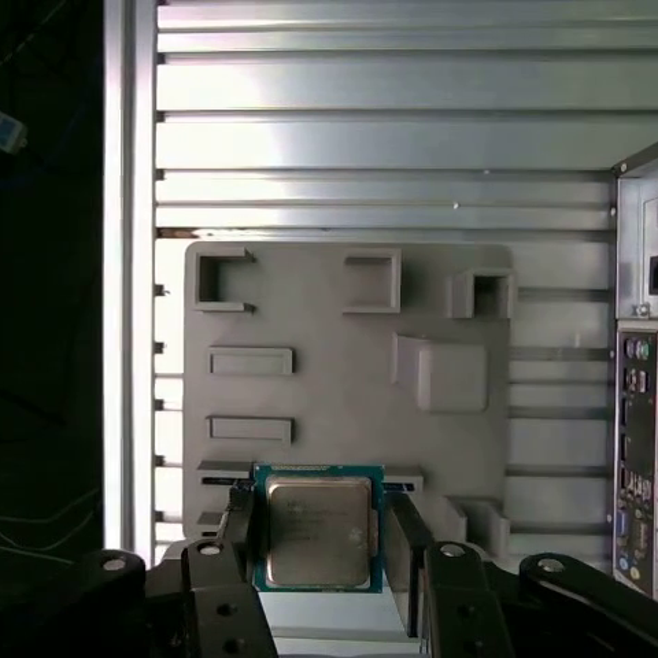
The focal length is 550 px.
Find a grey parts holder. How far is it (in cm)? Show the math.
Location: (294, 380)
Edges: (184, 389), (507, 389)
Size in pixels = 507 - 184 = 323 px
Actual size: about 21.7 cm
Distance from the camera = focal length * actual size / size in pixels = 550 * 21.7 / 323 = 37.0 cm
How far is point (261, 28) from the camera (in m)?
0.37
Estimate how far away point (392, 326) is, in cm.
36.2
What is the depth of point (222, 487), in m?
0.37
